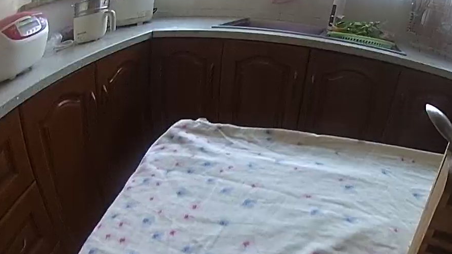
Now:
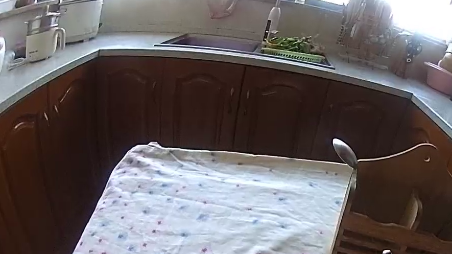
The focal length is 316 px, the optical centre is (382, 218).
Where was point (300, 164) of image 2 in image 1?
[370, 148]
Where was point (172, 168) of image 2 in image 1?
[218, 146]
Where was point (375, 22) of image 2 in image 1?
[446, 9]
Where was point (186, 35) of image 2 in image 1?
[246, 19]
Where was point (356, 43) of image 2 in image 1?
[427, 31]
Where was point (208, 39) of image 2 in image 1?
[270, 23]
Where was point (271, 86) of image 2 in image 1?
[338, 71]
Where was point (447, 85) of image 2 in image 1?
out of view
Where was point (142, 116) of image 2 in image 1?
[199, 99]
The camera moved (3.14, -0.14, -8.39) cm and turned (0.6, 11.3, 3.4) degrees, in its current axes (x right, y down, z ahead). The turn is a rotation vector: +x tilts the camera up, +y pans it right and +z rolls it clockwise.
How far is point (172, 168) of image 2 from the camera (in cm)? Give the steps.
In image 1: (218, 146)
Lens distortion: too large to triangulate
Depth by eye: about 43.7 cm
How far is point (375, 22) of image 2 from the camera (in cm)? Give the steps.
In image 1: (446, 9)
Lens distortion: too large to triangulate
Depth by eye: about 137.4 cm
